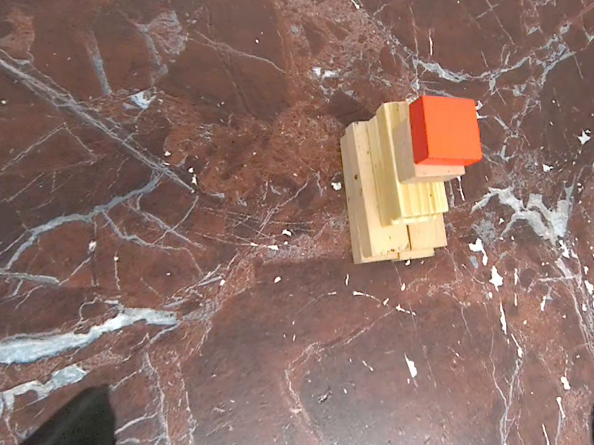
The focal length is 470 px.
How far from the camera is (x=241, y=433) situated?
0.899ft

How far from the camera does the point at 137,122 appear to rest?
10.97 inches

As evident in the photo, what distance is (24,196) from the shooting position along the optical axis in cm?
26.3

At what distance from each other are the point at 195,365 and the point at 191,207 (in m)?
0.08

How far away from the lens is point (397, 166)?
9.76 inches

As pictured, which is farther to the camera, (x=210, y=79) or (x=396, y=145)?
(x=210, y=79)

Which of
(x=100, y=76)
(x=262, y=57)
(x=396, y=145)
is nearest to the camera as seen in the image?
(x=396, y=145)

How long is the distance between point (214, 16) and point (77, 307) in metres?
0.17

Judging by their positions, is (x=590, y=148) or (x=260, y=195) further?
(x=590, y=148)

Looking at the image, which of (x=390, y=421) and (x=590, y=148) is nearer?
(x=390, y=421)

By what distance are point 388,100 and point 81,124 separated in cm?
18.8

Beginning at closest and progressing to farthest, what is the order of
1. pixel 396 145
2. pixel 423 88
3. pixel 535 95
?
1. pixel 396 145
2. pixel 423 88
3. pixel 535 95

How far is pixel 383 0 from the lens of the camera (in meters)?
0.33

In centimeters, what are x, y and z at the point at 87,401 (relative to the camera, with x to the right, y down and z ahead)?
(-3.8, 3.0, 9.9)

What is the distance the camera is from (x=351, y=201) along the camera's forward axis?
0.966ft

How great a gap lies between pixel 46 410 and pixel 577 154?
37.7 cm

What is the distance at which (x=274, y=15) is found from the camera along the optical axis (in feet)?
1.00

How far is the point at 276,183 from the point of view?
0.962ft

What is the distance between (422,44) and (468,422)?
24.0 centimetres

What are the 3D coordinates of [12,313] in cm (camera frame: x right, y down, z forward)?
(-13.4, 3.7, 25.6)

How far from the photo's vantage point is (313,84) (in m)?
0.31

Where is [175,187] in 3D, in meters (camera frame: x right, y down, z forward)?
(-0.066, -0.021, 0.279)

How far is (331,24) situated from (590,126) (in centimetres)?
23.0
